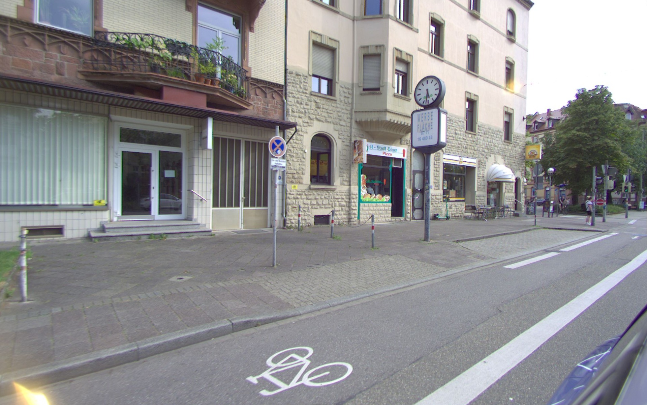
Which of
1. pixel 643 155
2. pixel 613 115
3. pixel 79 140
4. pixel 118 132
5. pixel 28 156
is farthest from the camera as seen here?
pixel 643 155

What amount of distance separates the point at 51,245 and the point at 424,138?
404 inches

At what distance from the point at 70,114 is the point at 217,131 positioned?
393 centimetres

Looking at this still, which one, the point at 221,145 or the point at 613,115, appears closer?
the point at 221,145

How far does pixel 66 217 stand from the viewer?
849cm

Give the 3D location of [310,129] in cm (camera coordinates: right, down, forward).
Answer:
(-32, -259, 1303)

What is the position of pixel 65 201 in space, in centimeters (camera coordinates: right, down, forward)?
(-647, 7, 854)

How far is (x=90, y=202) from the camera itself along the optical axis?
886 cm

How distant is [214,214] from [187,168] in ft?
5.50

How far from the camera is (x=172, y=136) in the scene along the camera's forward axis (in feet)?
38.6

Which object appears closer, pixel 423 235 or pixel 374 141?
pixel 423 235

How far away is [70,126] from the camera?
856 cm

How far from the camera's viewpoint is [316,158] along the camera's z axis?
57.7 feet

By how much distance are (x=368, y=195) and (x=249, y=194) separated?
557cm

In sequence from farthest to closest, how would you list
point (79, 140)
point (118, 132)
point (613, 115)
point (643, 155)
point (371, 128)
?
point (643, 155), point (613, 115), point (371, 128), point (118, 132), point (79, 140)

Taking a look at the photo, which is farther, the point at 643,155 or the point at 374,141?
the point at 643,155

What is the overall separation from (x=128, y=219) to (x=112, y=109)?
3.00 metres

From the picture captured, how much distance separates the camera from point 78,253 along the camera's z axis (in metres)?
6.93

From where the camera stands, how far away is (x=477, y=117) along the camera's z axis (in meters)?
20.8

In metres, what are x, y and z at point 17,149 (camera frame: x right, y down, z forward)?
(-7.18, -1.14, 7.96)

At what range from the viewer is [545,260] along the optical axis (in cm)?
865

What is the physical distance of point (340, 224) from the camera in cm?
1377

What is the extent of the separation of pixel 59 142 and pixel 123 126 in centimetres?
175
